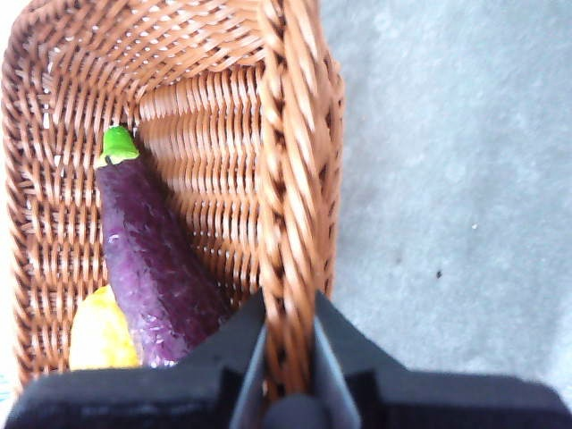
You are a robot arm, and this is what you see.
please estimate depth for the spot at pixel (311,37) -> about 10.1 centimeters
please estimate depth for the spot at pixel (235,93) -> about 19.0 centimeters
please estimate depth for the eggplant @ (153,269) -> about 16.8 centimeters
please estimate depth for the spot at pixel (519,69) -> about 22.6 centimeters
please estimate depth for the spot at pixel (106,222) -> about 18.4 centimeters
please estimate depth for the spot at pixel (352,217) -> about 26.6 centimeters
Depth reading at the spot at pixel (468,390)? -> about 5.6 centimeters
